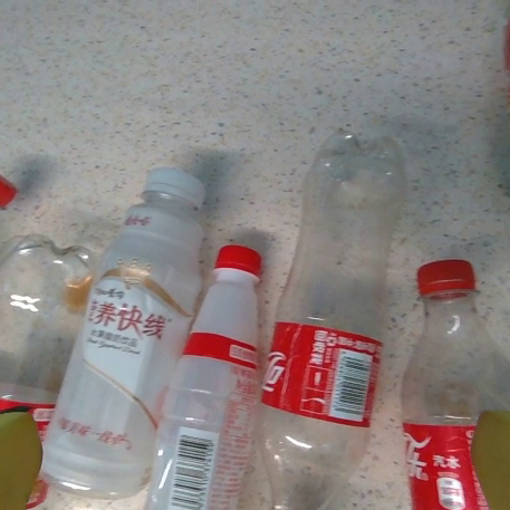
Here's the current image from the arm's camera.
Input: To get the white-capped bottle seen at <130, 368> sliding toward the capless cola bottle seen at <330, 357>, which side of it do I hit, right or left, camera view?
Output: left
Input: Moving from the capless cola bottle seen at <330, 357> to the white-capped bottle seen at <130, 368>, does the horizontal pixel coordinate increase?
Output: no
